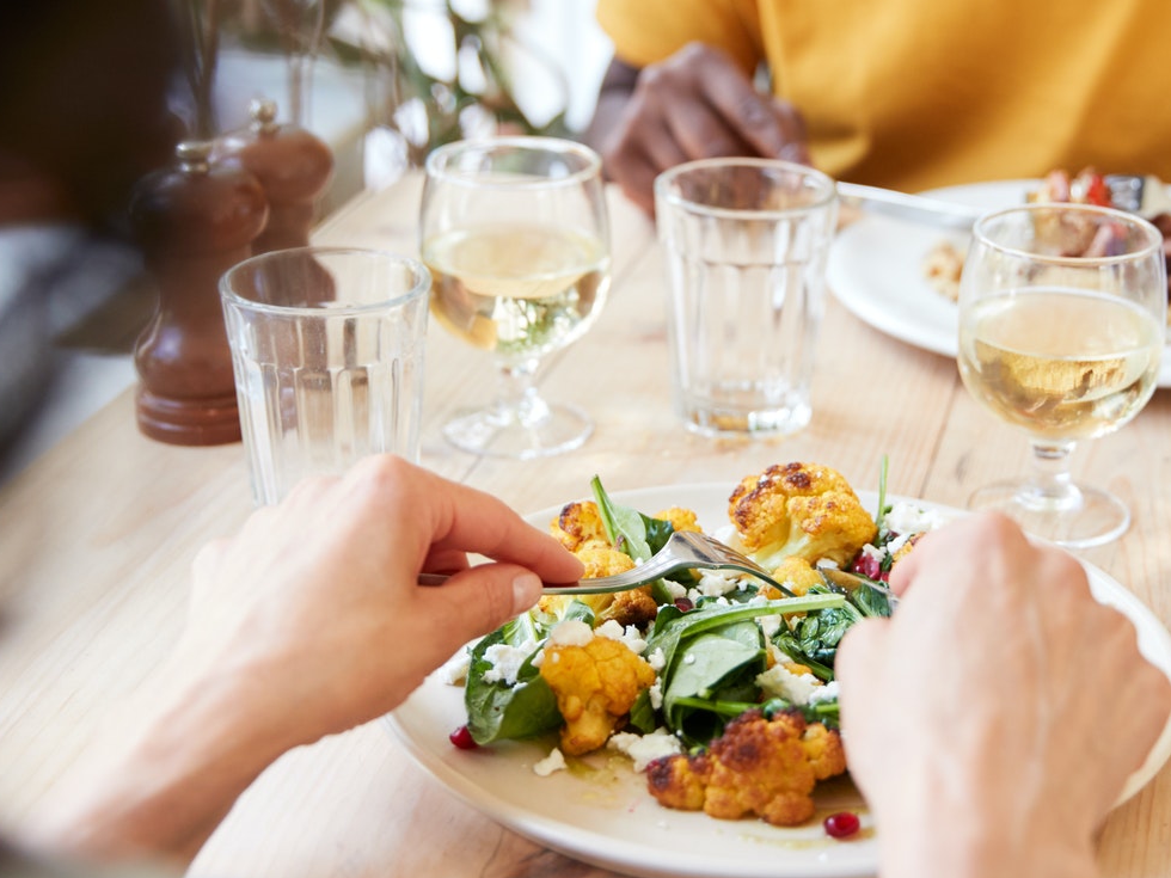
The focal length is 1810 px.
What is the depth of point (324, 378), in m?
1.070
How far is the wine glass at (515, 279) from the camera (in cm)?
124.0
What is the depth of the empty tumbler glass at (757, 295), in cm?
122.9
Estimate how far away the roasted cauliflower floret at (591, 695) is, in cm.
82.4
